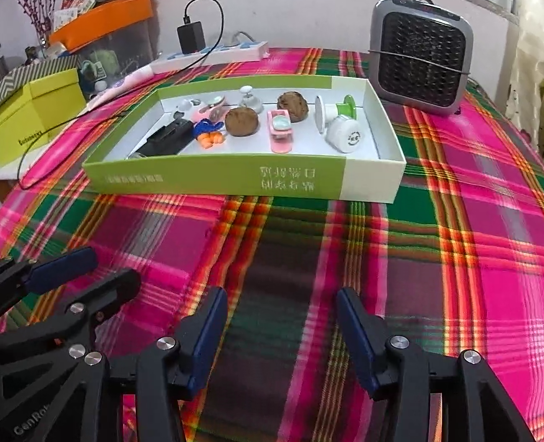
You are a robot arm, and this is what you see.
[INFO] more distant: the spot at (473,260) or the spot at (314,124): spot at (314,124)
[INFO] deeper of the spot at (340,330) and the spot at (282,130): spot at (282,130)
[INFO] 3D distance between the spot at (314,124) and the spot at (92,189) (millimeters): 222
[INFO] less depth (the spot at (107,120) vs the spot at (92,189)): spot at (92,189)
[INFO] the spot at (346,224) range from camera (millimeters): 153
